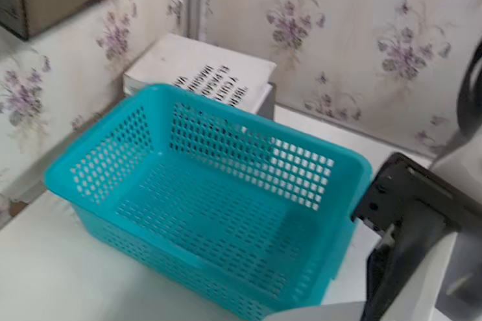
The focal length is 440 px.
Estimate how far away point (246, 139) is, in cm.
64.5
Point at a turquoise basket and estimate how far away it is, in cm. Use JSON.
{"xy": [205, 188], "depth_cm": 67.4}
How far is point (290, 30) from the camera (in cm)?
85.2
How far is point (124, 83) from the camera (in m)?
0.834
